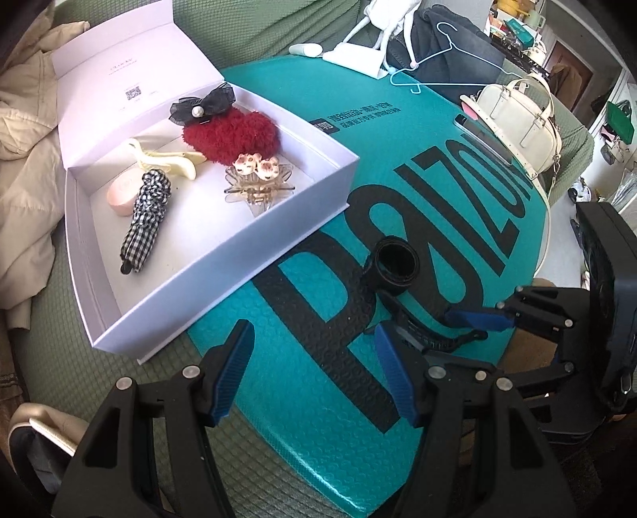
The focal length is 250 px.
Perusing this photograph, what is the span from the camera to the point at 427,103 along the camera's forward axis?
39.0cm

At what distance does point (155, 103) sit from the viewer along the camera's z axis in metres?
0.197

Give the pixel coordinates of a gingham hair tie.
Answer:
(147, 215)

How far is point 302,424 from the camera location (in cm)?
13.8

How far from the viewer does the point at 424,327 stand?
0.561 feet

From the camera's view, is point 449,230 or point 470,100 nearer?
point 449,230

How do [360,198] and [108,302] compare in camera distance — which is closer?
[108,302]

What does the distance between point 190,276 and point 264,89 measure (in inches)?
14.02

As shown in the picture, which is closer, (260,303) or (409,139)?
(260,303)

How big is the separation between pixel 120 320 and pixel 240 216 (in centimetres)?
13.3

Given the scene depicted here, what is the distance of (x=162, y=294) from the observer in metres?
0.114

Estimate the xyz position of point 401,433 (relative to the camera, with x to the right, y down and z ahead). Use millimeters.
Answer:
(64, 130, 138)

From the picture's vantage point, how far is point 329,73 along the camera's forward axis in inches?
15.40

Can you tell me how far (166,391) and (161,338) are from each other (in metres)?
0.098

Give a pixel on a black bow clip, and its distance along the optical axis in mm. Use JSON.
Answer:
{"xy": [203, 106], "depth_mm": 179}

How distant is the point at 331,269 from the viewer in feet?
0.645

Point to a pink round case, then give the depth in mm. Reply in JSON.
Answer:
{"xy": [121, 195], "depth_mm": 176}

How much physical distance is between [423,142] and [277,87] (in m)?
0.253

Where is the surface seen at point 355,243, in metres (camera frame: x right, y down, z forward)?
(0.036, -0.012, 0.211)

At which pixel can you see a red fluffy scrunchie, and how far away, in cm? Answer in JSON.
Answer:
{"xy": [231, 135], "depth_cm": 18.9}

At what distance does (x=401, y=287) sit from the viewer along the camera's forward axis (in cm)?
17.0
